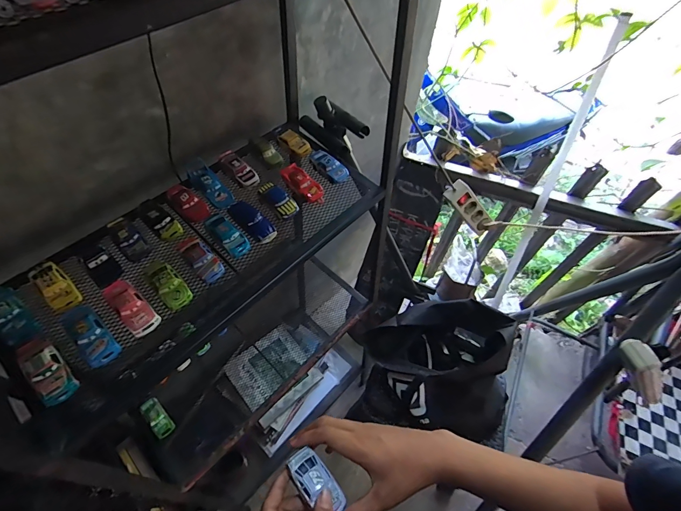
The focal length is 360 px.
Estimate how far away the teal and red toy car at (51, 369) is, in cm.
40.8
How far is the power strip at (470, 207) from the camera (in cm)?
91.0
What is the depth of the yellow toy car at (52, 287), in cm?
46.2
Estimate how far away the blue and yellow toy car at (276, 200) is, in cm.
56.0
